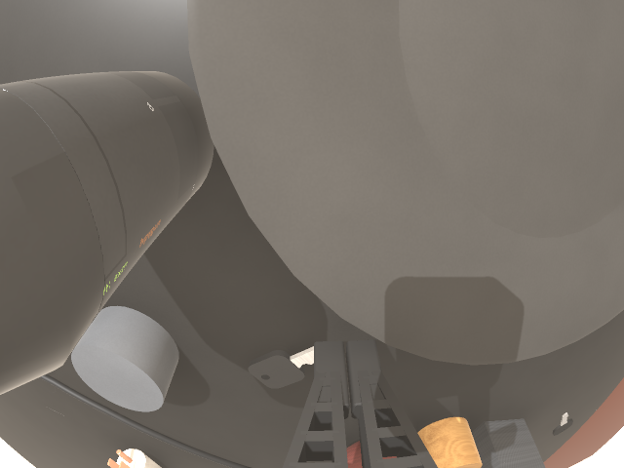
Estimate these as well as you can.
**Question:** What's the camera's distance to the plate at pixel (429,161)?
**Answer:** That's 8.9 centimeters.

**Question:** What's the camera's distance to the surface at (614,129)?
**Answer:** That's 8.1 centimeters.

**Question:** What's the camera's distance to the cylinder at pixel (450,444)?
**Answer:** That's 15.0 centimeters.

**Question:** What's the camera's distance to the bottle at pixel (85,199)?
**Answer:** That's 3.4 centimeters.

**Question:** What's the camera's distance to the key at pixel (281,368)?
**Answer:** That's 13.2 centimeters.

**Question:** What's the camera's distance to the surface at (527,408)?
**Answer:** That's 17.5 centimeters.

